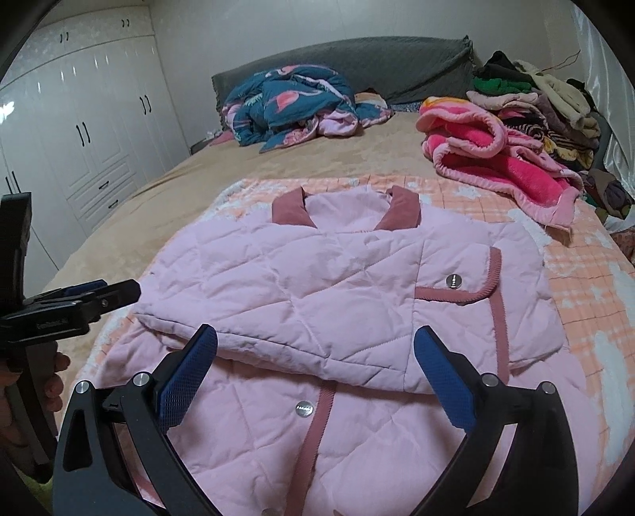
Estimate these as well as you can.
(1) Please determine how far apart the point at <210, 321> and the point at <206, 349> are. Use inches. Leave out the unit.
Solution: 4
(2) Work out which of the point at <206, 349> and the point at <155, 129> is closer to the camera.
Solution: point at <206, 349>
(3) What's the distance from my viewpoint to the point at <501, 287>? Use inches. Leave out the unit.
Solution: 7
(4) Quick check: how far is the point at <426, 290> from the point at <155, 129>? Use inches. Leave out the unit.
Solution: 112
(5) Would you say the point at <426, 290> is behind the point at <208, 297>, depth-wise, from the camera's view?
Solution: no
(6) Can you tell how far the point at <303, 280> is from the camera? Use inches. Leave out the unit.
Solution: 8
